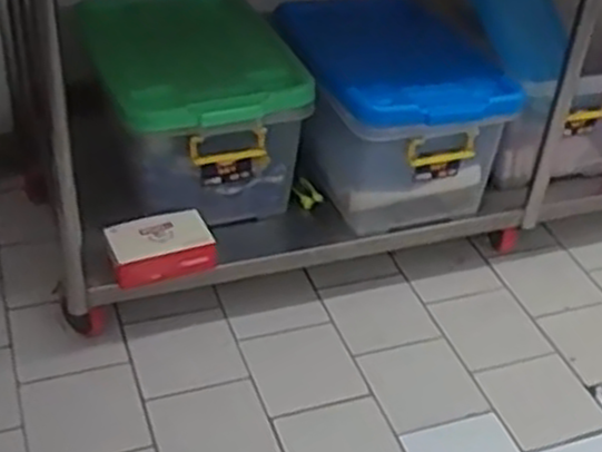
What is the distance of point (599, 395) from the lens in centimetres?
163.1

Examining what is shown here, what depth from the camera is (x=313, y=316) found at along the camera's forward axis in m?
1.774

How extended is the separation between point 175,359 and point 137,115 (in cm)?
46.0

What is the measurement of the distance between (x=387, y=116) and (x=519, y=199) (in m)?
0.418

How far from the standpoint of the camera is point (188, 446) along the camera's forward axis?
1.499m

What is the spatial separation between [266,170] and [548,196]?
2.087 ft

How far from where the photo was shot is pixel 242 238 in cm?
172.1

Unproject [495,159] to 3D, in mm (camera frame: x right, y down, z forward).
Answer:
(383, -130, 1720)

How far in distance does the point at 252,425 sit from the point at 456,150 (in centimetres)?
61.7

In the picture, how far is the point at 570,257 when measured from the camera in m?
1.970

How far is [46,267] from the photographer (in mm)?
1797

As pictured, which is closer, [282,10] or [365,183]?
[365,183]

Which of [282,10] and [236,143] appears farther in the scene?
[282,10]

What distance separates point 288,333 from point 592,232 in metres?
0.799

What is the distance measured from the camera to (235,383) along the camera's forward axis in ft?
5.324

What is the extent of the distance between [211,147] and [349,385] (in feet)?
1.648

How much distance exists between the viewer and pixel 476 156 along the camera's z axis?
1.684 meters

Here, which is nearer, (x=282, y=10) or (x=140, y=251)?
(x=140, y=251)

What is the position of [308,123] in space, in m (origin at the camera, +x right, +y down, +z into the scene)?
(0.014, -0.189, 1.615)

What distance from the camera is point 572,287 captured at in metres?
1.880

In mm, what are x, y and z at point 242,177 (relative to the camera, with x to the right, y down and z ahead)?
(-111, -91, 1659)
